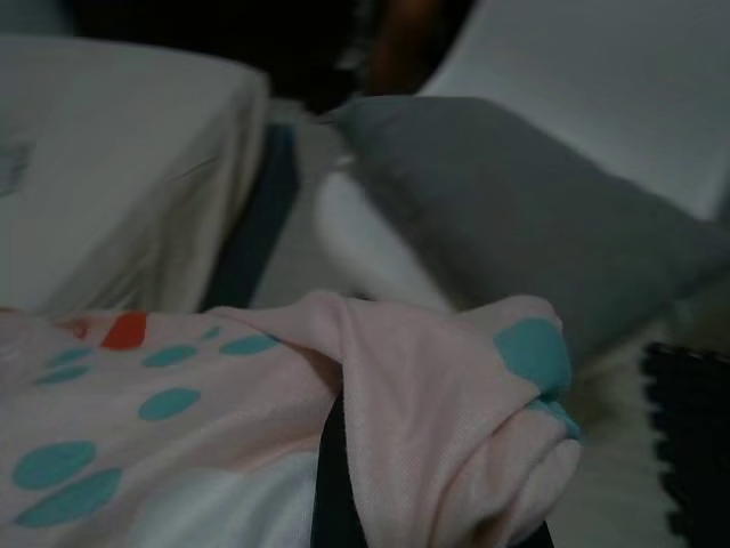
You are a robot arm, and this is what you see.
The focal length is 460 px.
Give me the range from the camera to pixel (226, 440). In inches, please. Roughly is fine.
4
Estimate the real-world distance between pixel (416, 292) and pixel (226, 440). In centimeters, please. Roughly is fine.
48
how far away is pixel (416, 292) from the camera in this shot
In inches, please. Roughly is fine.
22
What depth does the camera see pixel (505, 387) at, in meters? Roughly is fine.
0.08
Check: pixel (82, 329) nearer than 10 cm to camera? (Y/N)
N.
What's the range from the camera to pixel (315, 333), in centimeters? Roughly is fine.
11
